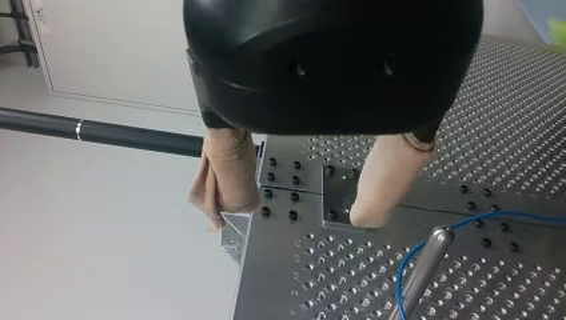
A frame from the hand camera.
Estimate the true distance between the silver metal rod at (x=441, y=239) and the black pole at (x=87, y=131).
The vector from the silver metal rod at (x=441, y=239) to the black pole at (x=87, y=131) has a length of 19.9 inches.
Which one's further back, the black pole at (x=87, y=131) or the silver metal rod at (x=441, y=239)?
Between the black pole at (x=87, y=131) and the silver metal rod at (x=441, y=239), the greater distance from the camera belongs to the black pole.
